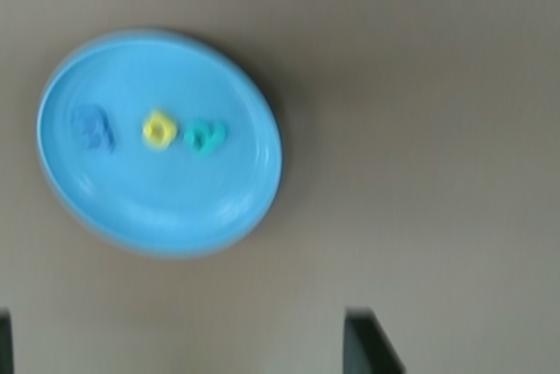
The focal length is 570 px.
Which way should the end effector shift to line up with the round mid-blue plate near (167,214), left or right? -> left
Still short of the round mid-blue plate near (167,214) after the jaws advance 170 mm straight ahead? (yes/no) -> Yes.
